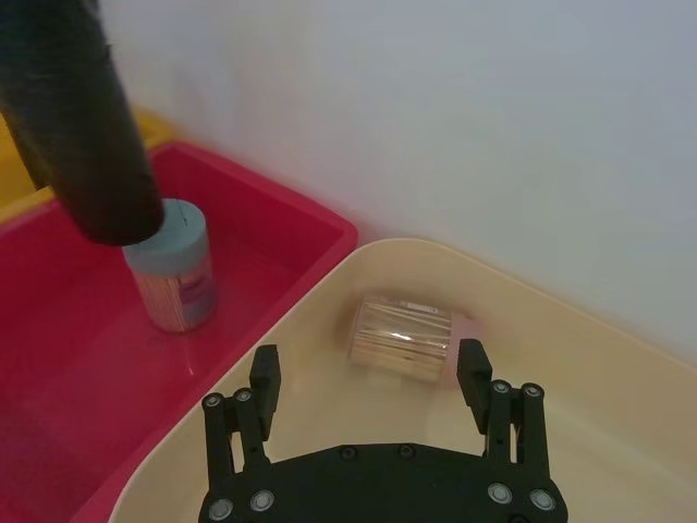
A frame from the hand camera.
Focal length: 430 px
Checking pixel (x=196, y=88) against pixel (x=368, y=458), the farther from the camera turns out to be pixel (x=196, y=88).
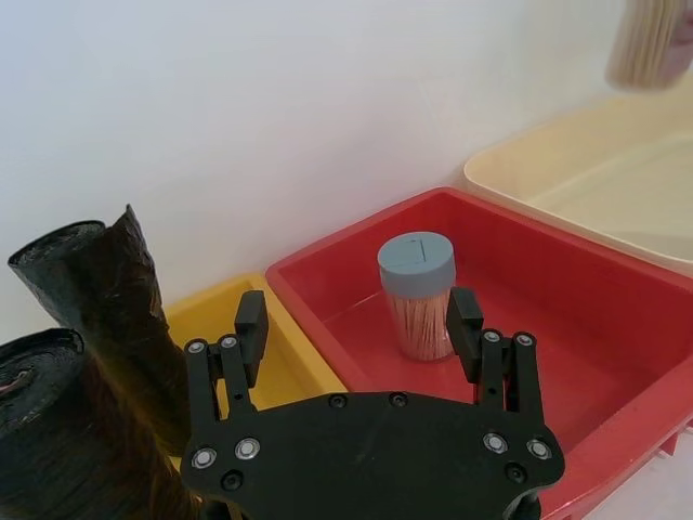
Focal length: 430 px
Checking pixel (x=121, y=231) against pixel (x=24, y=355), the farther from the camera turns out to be pixel (x=121, y=231).
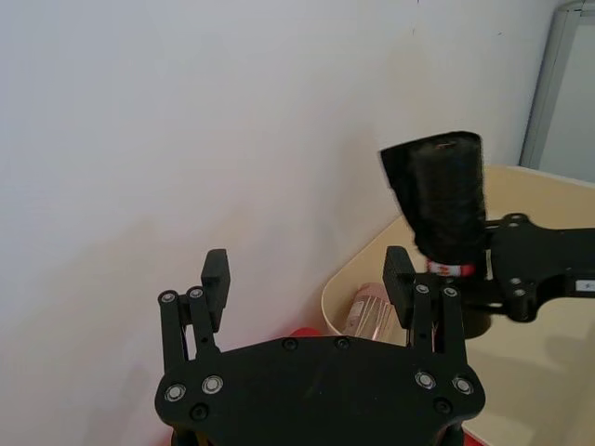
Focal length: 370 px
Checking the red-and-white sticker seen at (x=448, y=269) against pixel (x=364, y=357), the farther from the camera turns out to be the red-and-white sticker seen at (x=448, y=269).
